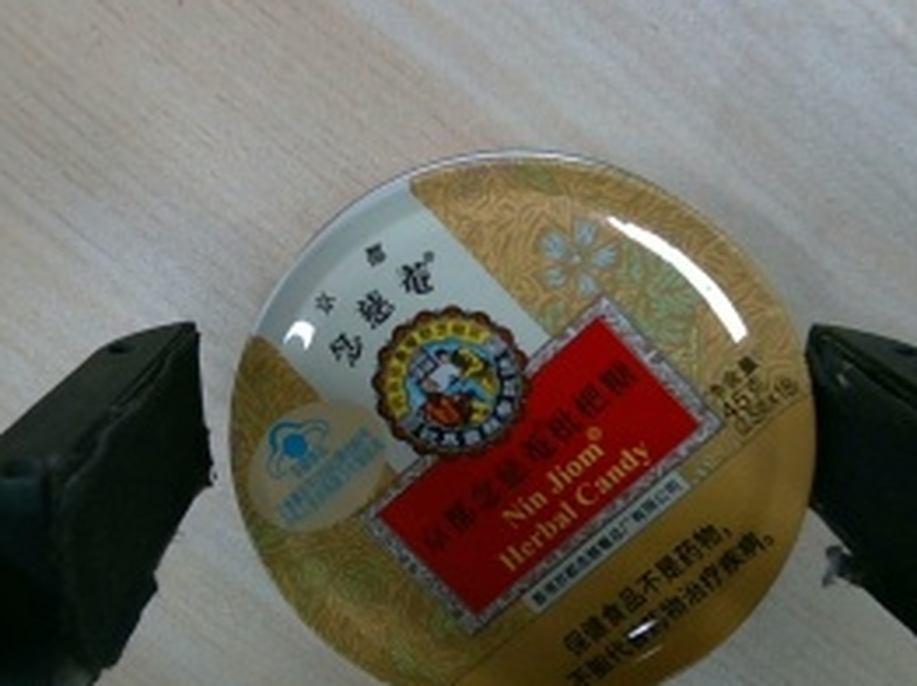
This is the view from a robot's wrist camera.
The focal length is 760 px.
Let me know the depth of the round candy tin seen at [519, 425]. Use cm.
Around 8.9 cm.
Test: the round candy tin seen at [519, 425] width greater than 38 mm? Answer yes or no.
yes
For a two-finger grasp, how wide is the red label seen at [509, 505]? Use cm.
About 1.5 cm across.
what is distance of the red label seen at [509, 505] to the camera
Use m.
About 0.091 m from the camera.
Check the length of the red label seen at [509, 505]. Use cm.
I make the red label seen at [509, 505] about 3.6 cm.
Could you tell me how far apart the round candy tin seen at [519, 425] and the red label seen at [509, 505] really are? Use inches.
Looks like 0.4 in.
